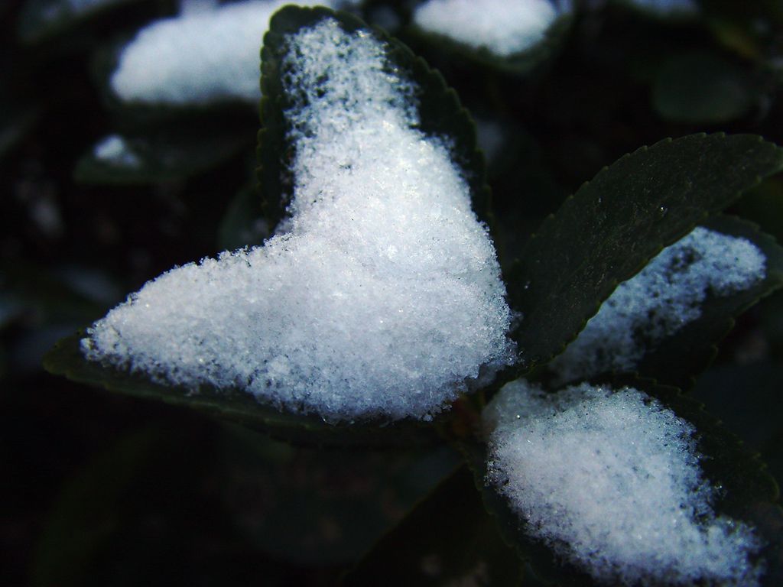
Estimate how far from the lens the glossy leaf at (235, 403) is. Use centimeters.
10.5
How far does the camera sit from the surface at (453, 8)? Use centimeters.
14.2
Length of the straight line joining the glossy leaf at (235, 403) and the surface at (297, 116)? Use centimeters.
3.5
